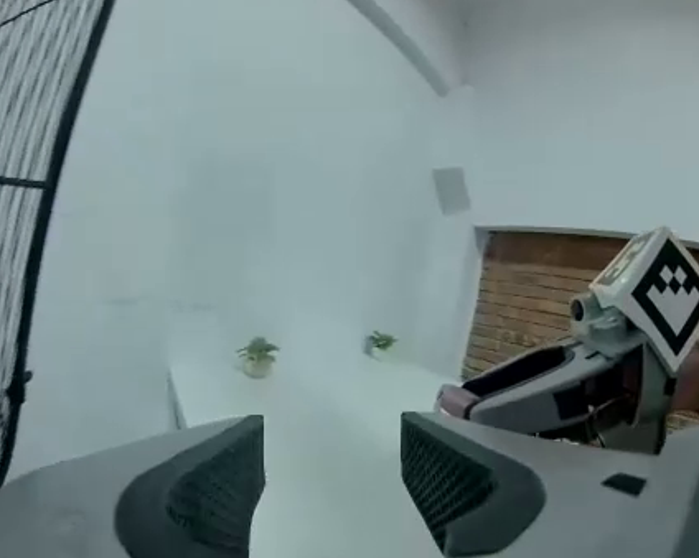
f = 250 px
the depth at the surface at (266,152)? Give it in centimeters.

57.3 cm

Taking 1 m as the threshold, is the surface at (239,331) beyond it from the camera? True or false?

false

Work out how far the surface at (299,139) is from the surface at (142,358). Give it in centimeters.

66.8 cm

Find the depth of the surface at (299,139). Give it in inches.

25.0 in

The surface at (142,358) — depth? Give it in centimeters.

40.6 cm

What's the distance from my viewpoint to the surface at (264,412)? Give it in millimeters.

379 mm

